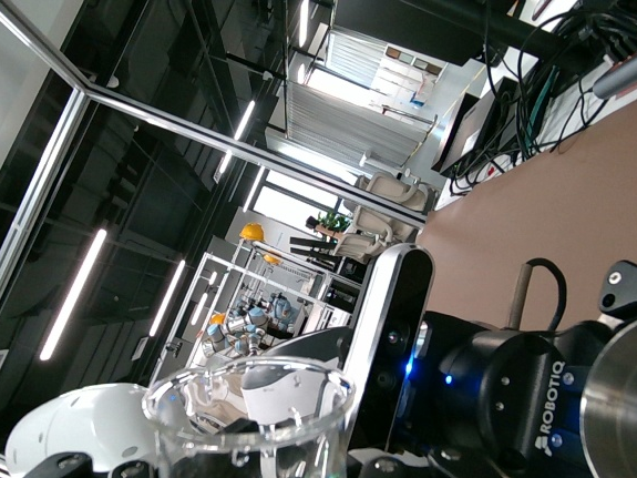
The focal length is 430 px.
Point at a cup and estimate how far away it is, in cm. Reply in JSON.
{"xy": [225, 415], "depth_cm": 13.0}
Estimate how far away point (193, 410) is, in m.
0.124
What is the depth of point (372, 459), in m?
0.113
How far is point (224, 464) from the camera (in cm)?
9.3
